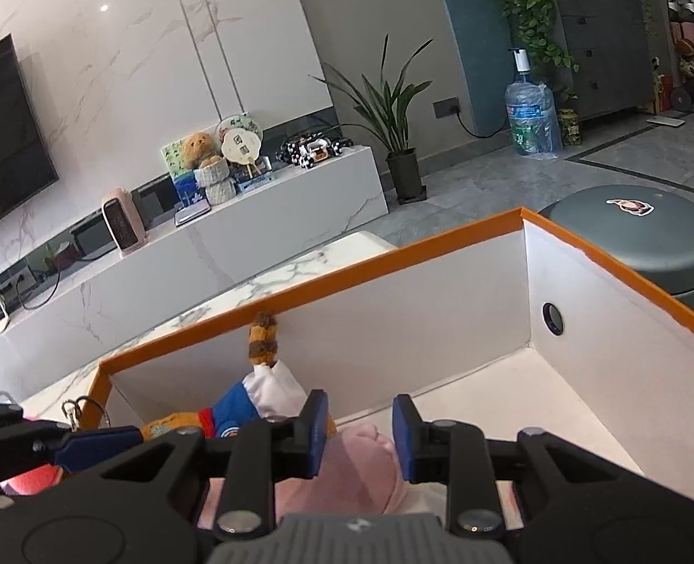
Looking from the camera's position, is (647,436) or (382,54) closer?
(647,436)

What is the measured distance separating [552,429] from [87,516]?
0.256 m

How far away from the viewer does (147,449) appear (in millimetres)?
78

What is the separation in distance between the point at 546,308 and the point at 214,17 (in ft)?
5.839

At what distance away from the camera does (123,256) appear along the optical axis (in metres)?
1.387

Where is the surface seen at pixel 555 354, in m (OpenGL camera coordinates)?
(0.147, -0.049, -0.258)

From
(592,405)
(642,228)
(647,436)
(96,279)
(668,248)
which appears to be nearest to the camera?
(647,436)

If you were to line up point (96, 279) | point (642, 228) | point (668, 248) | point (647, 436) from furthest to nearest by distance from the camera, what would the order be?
point (96, 279)
point (642, 228)
point (668, 248)
point (647, 436)

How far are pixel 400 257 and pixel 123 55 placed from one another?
1.721 metres

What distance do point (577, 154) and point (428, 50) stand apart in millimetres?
948

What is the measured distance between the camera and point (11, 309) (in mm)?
1384

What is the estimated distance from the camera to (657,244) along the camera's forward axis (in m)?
0.362

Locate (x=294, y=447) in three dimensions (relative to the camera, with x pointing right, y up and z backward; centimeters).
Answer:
(-1.3, -3.9, -9.1)

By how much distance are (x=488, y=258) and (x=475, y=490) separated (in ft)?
0.675

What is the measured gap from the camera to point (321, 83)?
5.607 feet

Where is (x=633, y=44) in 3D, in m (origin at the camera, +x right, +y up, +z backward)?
(1.978, 1.720, -1.977)

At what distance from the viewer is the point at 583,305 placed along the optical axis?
0.685 feet

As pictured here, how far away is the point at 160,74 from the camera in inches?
55.85

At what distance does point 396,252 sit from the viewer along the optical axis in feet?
0.775

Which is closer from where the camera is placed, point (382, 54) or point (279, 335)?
point (279, 335)

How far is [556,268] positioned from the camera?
22.7 centimetres

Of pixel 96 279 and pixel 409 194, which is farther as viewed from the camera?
pixel 409 194

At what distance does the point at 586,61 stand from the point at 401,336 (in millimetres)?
2499
